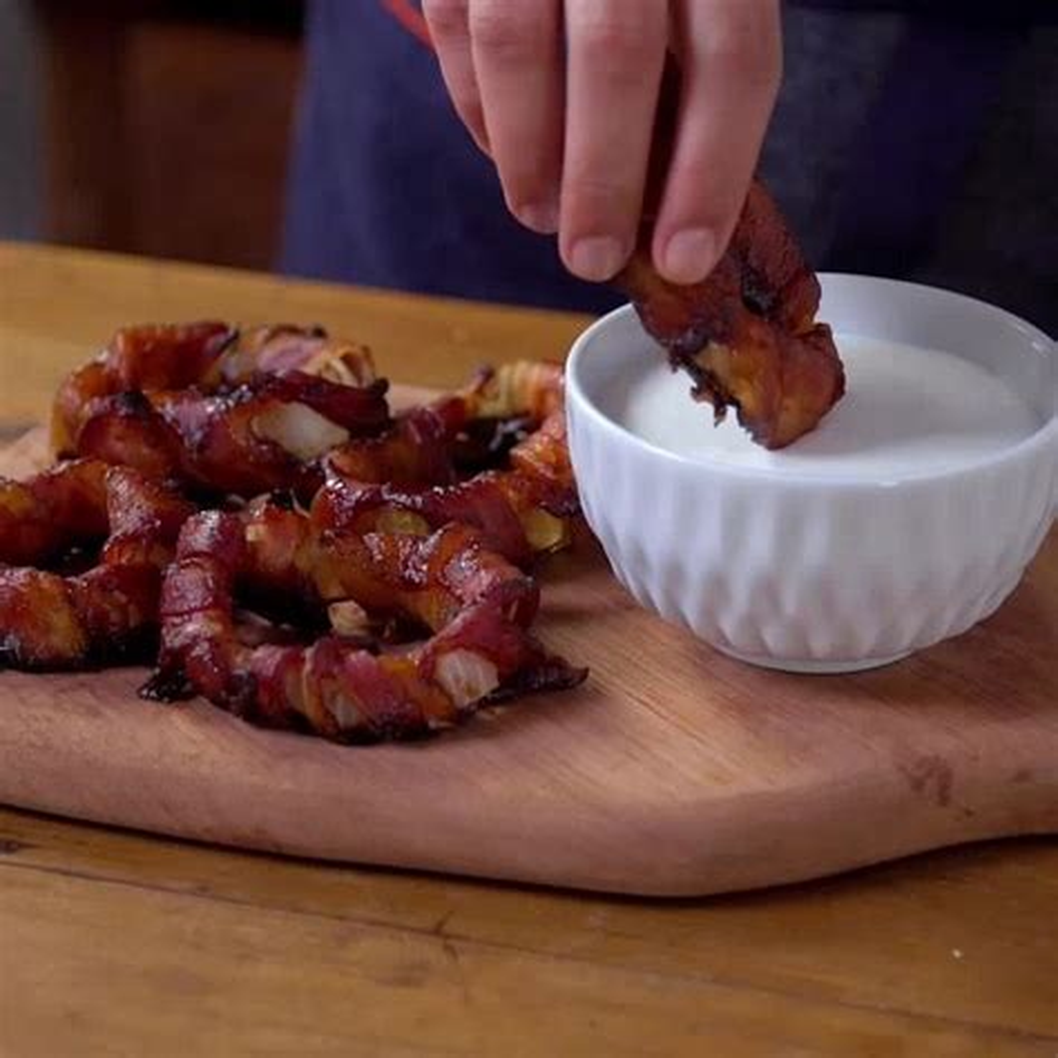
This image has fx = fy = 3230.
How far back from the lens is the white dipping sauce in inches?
26.7

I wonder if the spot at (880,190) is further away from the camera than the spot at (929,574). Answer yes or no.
yes

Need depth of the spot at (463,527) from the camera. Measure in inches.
27.9

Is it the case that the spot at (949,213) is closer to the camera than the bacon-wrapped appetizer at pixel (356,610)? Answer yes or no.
no

